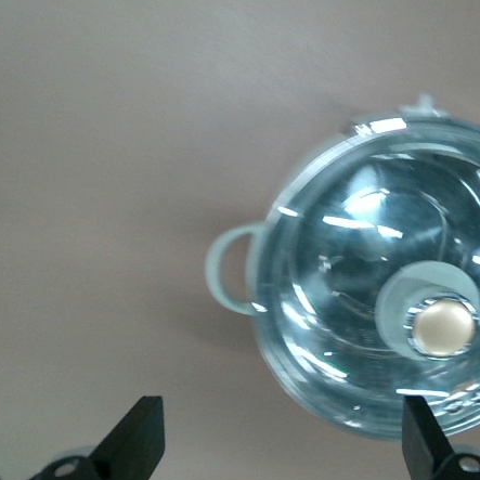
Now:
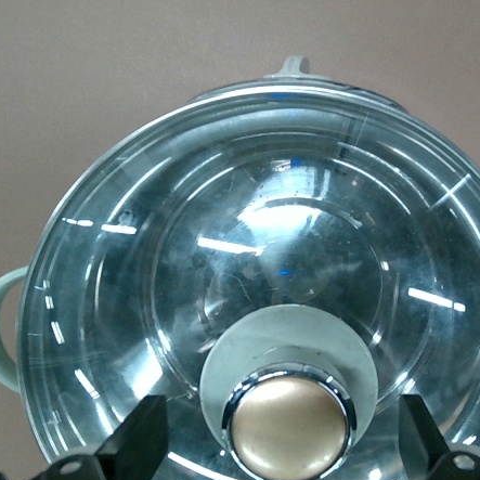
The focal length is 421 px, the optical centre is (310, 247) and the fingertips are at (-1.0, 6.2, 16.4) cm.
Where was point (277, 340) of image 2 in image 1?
[428, 281]
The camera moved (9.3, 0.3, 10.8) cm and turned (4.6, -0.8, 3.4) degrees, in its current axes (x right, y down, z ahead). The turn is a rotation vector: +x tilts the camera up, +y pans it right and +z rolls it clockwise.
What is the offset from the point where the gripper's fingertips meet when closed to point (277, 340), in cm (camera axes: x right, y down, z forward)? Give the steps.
Match in image 1: (428, 281)
Lens distortion: small
Without the rotation = (428, 281) rotated by (-4.6, 0.8, -3.4) degrees = (438, 308)
Parallax in x = 438 - 277 = 161 px
Pixels from centre = 438 - 310 = 128 px
Depth = (focal length * move right - pixels from centre * move ahead) / parallax = (421 * 9.3 - 128 * 10.8) / 161 = (3915.3 - 1382.4) / 161 = 2532.9 / 161 = 15.7 cm
Right of the camera = (x - centre x) * depth / focal length = (277 - 310) * 15.7 / 421 = -1.2 cm
Down from the camera = (y - centre y) * depth / focal length = (340 - 247) * 15.7 / 421 = 3.5 cm
From the fingertips = (right, down, depth) - fingertips = (-1.2, 3.5, 15.7) - (-1.0, 6.2, 16.4) = (-0.2, -2.7, -0.7) cm
If I closed now, would that point be between the fingertips? no
